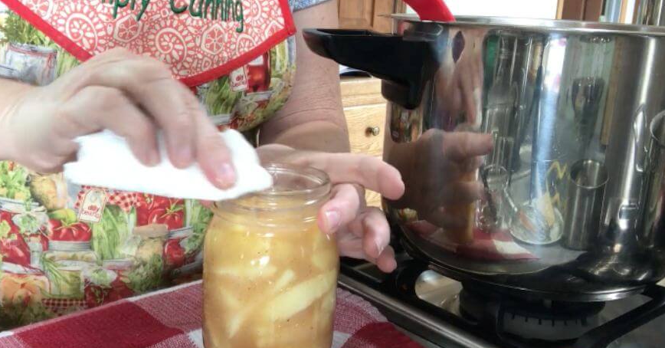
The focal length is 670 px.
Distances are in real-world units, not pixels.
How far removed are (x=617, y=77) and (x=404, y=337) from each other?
0.23 m

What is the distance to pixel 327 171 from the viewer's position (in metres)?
0.53

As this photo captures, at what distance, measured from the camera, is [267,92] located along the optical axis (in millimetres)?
689

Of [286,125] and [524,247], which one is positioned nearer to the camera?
[524,247]

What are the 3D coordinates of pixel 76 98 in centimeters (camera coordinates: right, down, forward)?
(-13, -4, 34)

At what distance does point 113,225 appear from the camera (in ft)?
2.04

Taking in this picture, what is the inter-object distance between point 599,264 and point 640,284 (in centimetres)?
5

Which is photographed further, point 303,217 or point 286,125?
point 286,125

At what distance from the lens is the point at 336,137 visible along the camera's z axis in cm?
74

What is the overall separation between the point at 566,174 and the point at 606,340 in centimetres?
12

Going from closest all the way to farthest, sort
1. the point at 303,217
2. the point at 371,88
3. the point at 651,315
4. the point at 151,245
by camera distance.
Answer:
the point at 303,217 < the point at 651,315 < the point at 151,245 < the point at 371,88

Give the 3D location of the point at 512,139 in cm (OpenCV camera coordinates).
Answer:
(12, -2, 45)

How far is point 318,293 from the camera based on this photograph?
0.43 metres

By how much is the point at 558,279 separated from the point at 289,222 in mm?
197

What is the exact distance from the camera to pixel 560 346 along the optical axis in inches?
18.1

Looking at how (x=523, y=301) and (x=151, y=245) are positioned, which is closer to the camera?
(x=523, y=301)

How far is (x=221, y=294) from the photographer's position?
0.42m

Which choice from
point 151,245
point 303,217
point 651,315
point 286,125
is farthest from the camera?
point 286,125

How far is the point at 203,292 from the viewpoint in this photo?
1.43ft

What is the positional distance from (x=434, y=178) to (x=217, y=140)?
19 cm

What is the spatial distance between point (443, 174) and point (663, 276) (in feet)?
0.60

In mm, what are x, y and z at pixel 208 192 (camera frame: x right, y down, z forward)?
(-69, 10, 371)

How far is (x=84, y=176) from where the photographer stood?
372 mm
